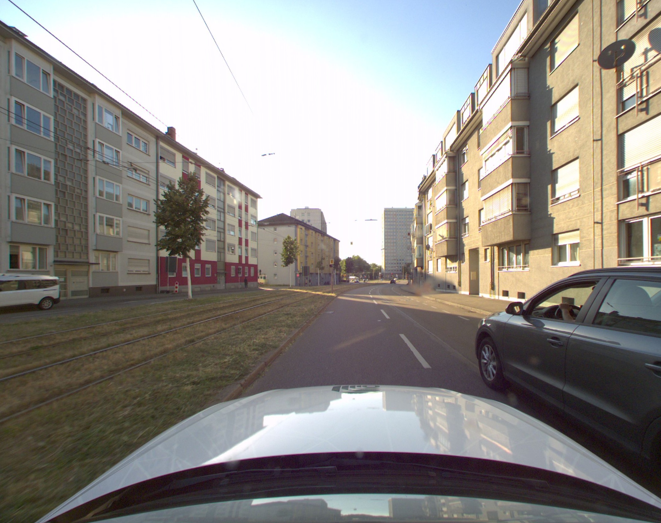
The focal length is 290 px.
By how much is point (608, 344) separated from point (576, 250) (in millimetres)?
12098

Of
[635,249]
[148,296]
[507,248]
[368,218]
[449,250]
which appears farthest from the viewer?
[368,218]

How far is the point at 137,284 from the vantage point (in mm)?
27436

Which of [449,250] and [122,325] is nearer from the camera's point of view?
[122,325]

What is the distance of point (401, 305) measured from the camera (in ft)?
50.0

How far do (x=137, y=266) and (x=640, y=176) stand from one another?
3298 centimetres

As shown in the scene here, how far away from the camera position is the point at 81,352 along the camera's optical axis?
6.27m

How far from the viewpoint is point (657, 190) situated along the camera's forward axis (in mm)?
7495

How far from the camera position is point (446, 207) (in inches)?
943

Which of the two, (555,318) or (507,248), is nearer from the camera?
(555,318)

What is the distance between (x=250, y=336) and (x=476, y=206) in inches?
720

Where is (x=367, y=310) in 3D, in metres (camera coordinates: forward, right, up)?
(13.19, 1.73, -2.20)

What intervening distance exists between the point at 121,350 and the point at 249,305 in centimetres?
953

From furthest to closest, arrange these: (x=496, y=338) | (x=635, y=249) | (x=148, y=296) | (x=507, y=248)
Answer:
(x=148, y=296)
(x=507, y=248)
(x=635, y=249)
(x=496, y=338)

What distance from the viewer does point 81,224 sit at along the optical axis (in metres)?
22.8

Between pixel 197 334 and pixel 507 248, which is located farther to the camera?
pixel 507 248

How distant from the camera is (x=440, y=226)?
25955 mm

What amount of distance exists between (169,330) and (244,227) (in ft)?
134

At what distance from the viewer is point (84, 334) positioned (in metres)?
8.60

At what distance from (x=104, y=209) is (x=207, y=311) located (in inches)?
666

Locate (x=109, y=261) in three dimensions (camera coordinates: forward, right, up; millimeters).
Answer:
(24757, -17503, -16)

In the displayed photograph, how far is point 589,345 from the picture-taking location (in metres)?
2.06

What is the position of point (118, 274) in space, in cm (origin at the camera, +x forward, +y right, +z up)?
(2558, -1737, -110)
